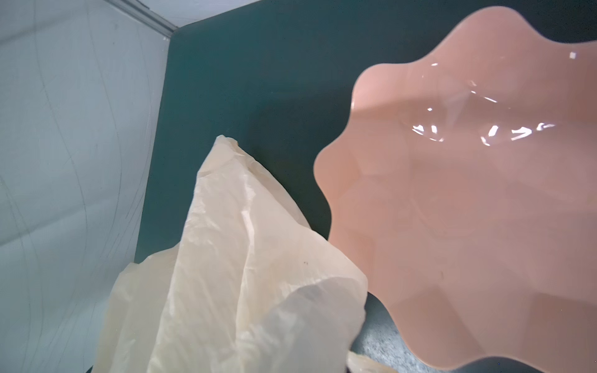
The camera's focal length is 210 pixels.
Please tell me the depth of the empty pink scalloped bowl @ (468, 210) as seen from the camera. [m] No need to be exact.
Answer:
Close to 0.20 meters.
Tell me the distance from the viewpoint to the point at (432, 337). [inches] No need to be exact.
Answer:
Roughly 6 inches from the viewpoint.
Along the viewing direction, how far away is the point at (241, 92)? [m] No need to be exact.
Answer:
The point at (241, 92) sits about 0.41 meters away.
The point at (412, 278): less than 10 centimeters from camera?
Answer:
no
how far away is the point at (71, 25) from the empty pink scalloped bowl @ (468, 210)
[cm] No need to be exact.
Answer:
Straight line: 77 centimeters.
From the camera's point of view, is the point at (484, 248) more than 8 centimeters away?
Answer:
yes
